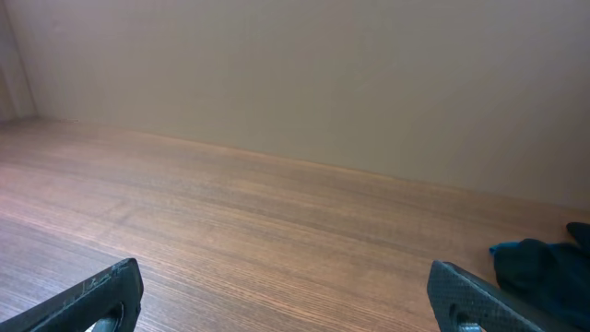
How far away does the dark garment at (x=541, y=268) sit from the point where this was shot (meters)? Return JSON.
Answer:
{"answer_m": 0.339}
From the wrist camera view, is the dark garment at (x=541, y=268) on the gripper's left side? Return JSON.
Answer:
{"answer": false}
